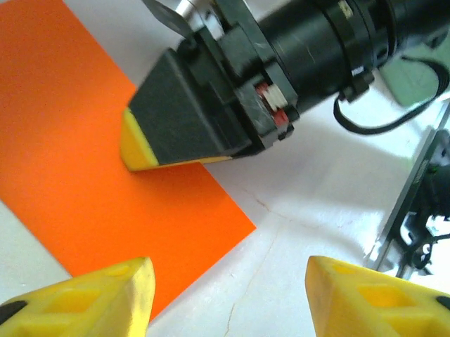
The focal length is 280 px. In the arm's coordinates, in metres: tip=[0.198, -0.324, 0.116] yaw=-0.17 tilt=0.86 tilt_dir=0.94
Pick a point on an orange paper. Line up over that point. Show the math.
Orange paper: at (64, 140)
Spot straight below the gripper: (159, 263)
Error right in the picture ≈ -0.065 m
Error up in the picture ≈ 0.074 m
Picture right, in the arm's axes = (cos(yaw), sin(yaw)) = (cos(-0.17), sin(-0.17)) = (0.986, -0.169)
Picture up, in the arm's axes = (-sin(yaw), cos(yaw)) = (0.169, 0.986)
Move = error right × picture right + error up × picture up = -0.065 × (0.986, -0.169) + 0.074 × (0.169, 0.986) = (-0.052, 0.084) m
Goal = tip + move = (0.198, -0.324) + (-0.052, 0.084) = (0.146, -0.240) m
Distance to move = √((-0.052)² + 0.084²) = 0.099 m
Lined up already (within 0.02 m)? 0.099 ≥ 0.02, so no
